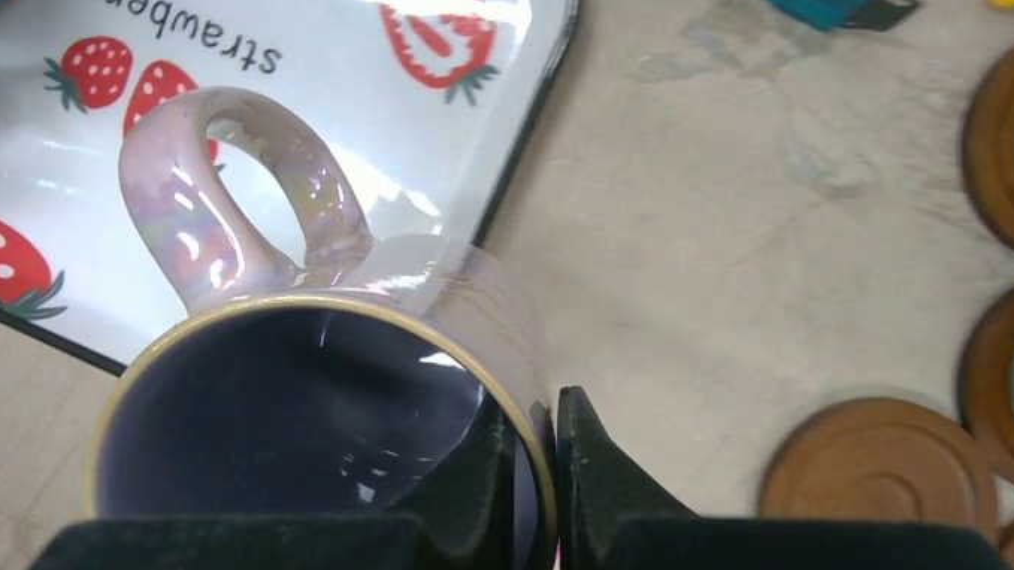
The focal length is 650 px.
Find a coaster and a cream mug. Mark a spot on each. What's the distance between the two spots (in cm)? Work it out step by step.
Coaster: pixel (878, 461), depth: about 29.8 cm
Cream mug: pixel (288, 409), depth: about 15.8 cm
Offset across the image: about 22.1 cm
Depth offset = 29.8 - 15.8 = 14.0 cm
Total distance = sqrt(offset across the image^2 + depth offset^2) = sqrt(22.1^2 + 14.0^2) = 26.2 cm
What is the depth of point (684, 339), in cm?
30.5
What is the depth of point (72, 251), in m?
0.310
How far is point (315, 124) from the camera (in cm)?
29.9
